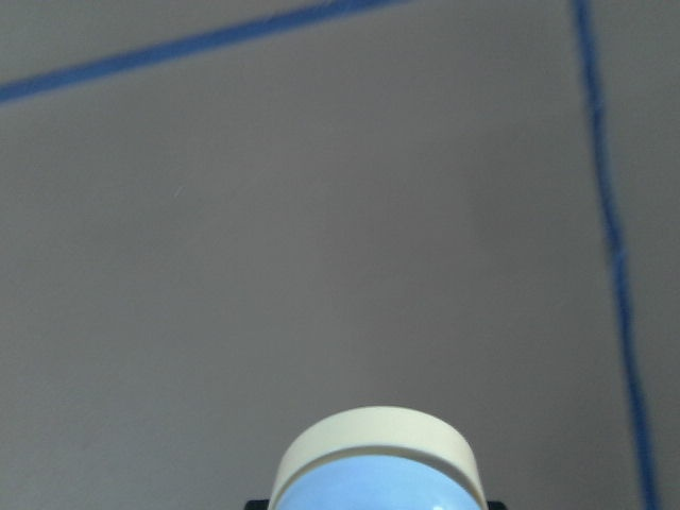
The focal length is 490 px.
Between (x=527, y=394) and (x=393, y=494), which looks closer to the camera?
(x=393, y=494)

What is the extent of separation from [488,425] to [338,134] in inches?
7.85

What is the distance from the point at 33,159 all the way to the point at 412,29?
9.30 inches

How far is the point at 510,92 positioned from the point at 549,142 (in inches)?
1.46

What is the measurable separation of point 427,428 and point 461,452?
1.1 centimetres

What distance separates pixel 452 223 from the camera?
294 mm

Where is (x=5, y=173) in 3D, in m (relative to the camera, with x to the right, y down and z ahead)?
(-0.200, -0.050, 0.295)

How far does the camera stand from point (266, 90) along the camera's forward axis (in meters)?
0.288

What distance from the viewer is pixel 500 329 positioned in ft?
0.984

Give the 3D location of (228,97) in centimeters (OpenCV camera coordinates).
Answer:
(-6.5, -9.4, 28.9)

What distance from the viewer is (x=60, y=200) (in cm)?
29.6

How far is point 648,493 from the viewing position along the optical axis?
308 millimetres

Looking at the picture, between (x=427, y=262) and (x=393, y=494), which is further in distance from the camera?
(x=427, y=262)

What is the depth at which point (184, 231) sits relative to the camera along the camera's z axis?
0.297m

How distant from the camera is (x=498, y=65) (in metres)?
0.285

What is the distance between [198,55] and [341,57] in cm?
8.3

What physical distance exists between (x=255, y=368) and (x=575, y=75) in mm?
256

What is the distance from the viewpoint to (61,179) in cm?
29.5

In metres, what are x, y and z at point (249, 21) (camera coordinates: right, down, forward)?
(-0.053, -0.136, 0.285)

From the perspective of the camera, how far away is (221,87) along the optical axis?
28.8 cm
